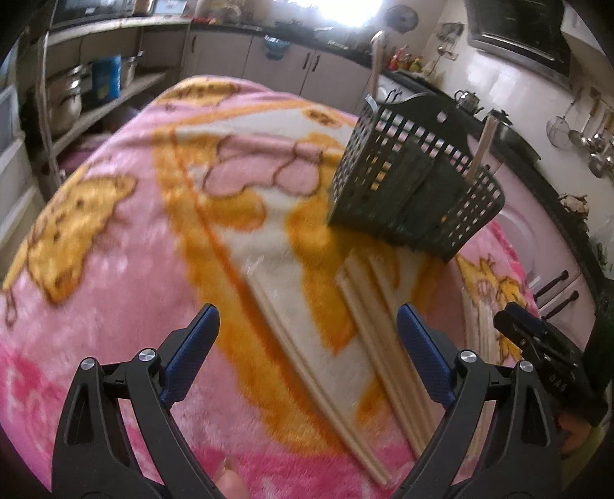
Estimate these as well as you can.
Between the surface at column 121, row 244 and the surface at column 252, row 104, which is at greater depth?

surface at column 252, row 104

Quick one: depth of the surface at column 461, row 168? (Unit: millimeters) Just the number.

243

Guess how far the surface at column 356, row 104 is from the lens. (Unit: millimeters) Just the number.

1440

